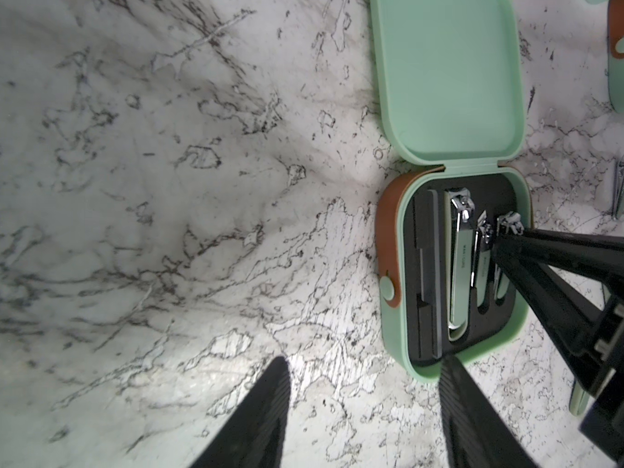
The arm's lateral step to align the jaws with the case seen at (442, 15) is 4.9 cm to the right.
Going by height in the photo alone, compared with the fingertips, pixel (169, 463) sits lower.
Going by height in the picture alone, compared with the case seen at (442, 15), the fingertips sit lower.
